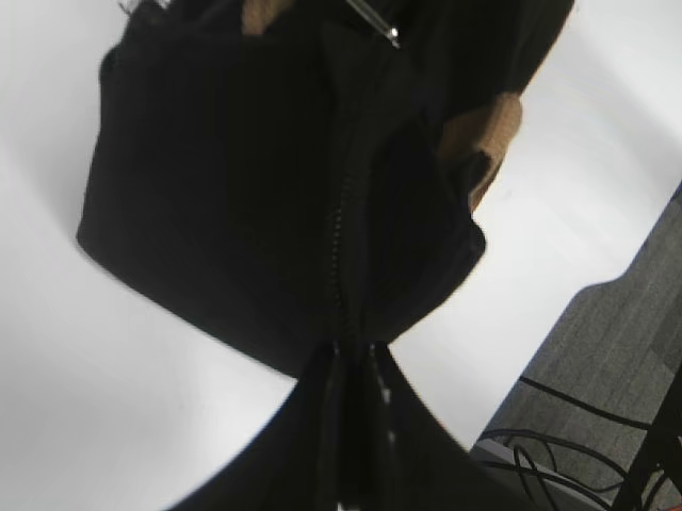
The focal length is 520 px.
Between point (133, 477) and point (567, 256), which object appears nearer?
point (133, 477)

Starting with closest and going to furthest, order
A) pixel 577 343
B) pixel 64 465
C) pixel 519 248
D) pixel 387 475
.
pixel 387 475 < pixel 64 465 < pixel 519 248 < pixel 577 343

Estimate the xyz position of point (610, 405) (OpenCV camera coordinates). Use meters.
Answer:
(0.652, 0.403, 1.295)

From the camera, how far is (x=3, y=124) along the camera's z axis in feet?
0.903

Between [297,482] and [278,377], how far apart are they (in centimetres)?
22.4

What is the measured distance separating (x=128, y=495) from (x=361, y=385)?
0.205 m

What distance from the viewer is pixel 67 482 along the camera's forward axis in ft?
0.794

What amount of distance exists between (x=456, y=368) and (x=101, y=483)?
0.647 feet

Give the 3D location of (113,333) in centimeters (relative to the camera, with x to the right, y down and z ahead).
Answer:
(-11.6, 4.7, 26.4)

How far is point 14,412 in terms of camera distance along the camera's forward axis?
0.242m

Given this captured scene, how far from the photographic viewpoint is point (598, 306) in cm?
134.6

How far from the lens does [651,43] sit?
1.480 feet

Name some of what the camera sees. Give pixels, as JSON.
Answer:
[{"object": "zipper", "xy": [342, 214]}]

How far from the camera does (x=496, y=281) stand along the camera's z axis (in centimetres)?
34.2

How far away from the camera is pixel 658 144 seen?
42.1 cm

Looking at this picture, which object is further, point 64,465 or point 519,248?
point 519,248

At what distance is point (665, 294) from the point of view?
1.422m

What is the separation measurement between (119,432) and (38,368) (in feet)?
0.160
